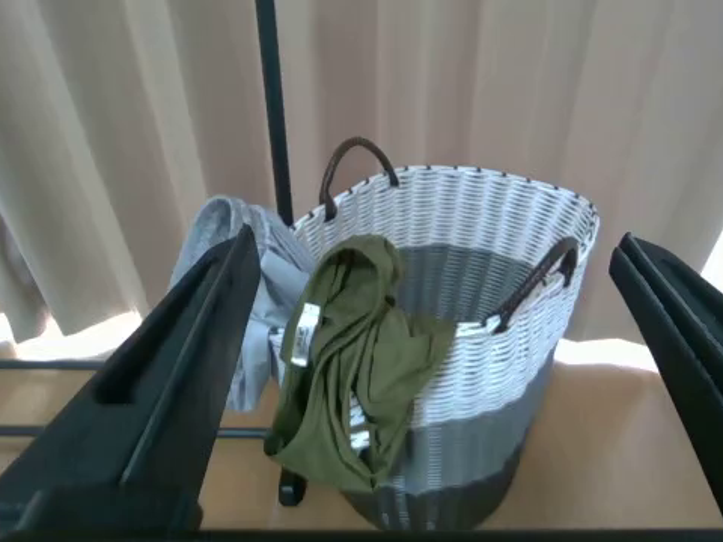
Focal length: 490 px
Operator: The spot at pixel (160, 89) from the spot at pixel (699, 249), distance in centimeters? Format: JSON
Robot: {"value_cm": 106.3}
Operator: Which one is more in the foreground, the spot at pixel (533, 238) or the spot at pixel (699, 249)? Format: JSON
Robot: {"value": "spot at pixel (533, 238)"}
Operator: Along the viewing direction, how far away is the spot at pixel (655, 83) in centimeters? Format: JSON
Robot: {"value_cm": 76.6}
Operator: So how far away from us is the spot at pixel (160, 89) in this picture in centimeters? Format: JSON
Robot: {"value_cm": 80.1}
Operator: Kindly provide the distance between the spot at pixel (533, 238) and the spot at pixel (621, 94). Report lengths in centimeters. Format: JSON
Robot: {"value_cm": 27.9}
